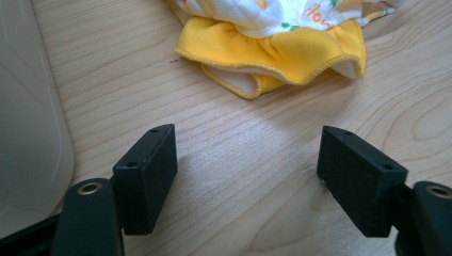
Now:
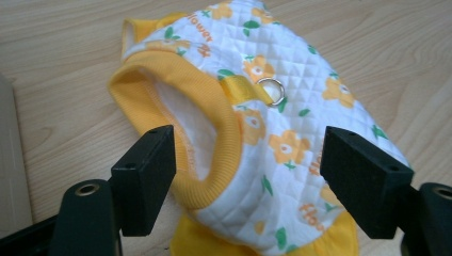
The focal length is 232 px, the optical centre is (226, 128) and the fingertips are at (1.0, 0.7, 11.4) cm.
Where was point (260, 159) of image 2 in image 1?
out of view
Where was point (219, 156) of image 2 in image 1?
out of view
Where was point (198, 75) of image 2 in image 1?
out of view
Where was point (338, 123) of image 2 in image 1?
out of view
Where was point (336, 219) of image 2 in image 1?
[342, 23]
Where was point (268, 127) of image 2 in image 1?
out of view
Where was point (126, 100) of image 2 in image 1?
out of view
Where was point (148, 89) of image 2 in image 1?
out of view
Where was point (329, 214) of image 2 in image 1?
[335, 15]
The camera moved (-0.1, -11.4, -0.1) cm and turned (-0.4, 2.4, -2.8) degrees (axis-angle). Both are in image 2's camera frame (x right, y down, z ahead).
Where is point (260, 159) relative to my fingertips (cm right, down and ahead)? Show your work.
In image 1: out of view, so can't triangulate
Depth ≈ 12.9 cm
Right of the camera = (x - centre x) * depth / focal length = (260 - 226) * 12.9 / 232 = 1.9 cm
Down from the camera = (y - centre y) * depth / focal length = (159 - 128) * 12.9 / 232 = 1.7 cm
Offset = (right, down, depth) - fingertips = (1.9, 1.7, 12.9) - (1.0, 0.7, 11.4) = (0.9, 1.0, 1.5) cm
Between the fingers? maybe
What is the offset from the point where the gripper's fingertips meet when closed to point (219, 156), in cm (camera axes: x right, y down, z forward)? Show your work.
In image 1: out of view, so can't triangulate
Depth ≈ 12.5 cm
Right of the camera = (x - centre x) * depth / focal length = (219 - 226) * 12.5 / 232 = -0.4 cm
Down from the camera = (y - centre y) * depth / focal length = (156 - 128) * 12.5 / 232 = 1.5 cm
Offset = (right, down, depth) - fingertips = (-0.4, 1.5, 12.5) - (1.0, 0.7, 11.4) = (-1.4, 0.8, 1.1) cm
Between the fingers? maybe
